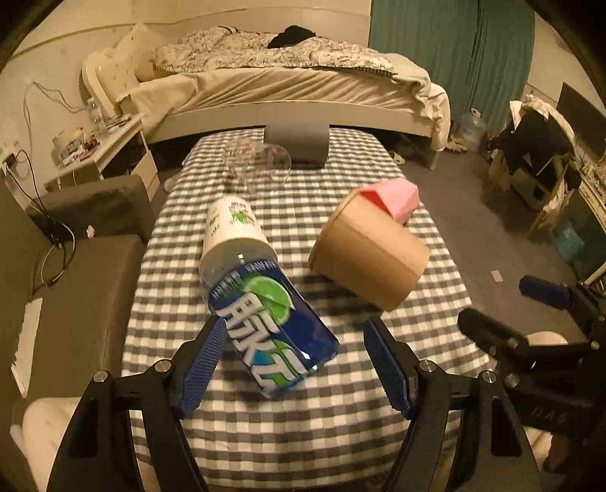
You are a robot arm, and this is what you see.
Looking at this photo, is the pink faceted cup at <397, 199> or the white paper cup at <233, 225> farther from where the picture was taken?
The pink faceted cup.

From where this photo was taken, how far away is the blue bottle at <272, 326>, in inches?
5.6 inches.

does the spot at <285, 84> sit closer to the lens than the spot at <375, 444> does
No.

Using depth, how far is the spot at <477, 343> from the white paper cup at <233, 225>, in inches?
7.8 inches.

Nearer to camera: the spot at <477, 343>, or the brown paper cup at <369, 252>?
The spot at <477, 343>.

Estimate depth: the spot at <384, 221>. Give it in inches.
7.3 inches.

